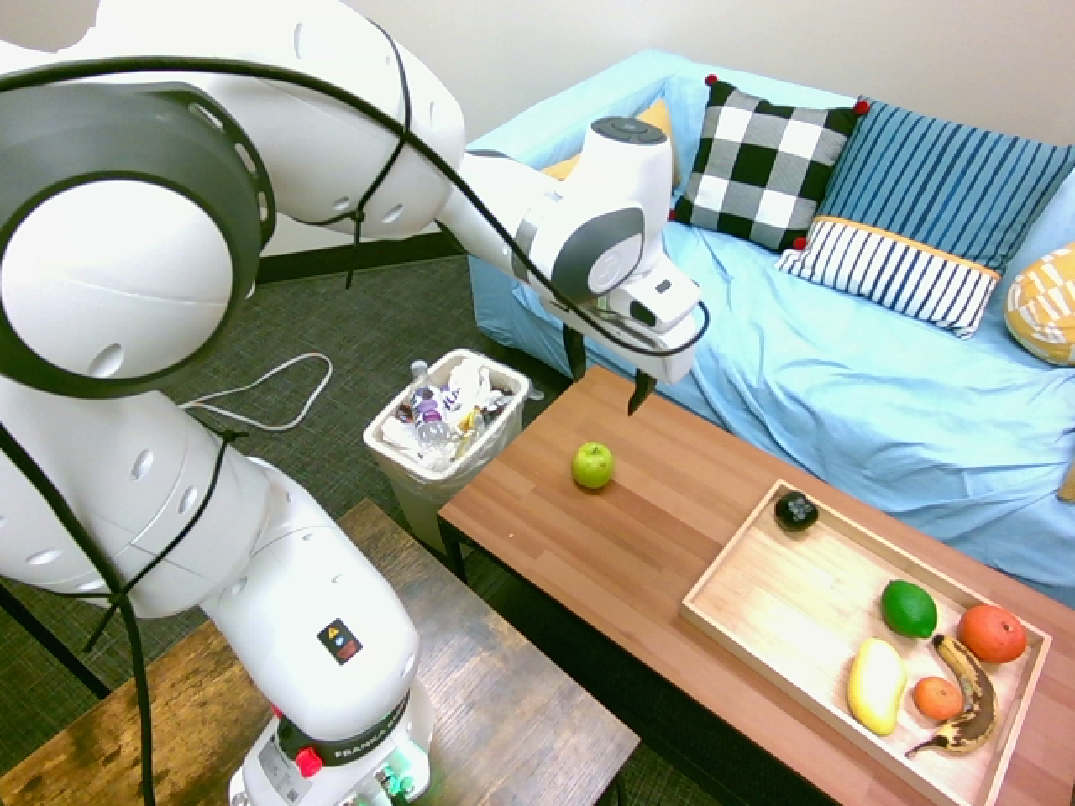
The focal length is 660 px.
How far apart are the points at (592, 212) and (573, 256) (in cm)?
4.0
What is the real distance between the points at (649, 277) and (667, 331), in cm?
5.8
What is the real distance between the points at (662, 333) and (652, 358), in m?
0.05
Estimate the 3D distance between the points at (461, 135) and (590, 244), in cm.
20.2
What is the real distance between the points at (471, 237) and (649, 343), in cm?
22.5
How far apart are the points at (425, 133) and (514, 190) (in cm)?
23.4
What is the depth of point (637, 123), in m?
0.60
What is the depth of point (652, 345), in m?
0.71
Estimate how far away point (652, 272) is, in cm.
67.8
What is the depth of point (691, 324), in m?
0.70
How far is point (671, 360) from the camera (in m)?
0.70
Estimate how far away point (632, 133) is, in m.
0.58
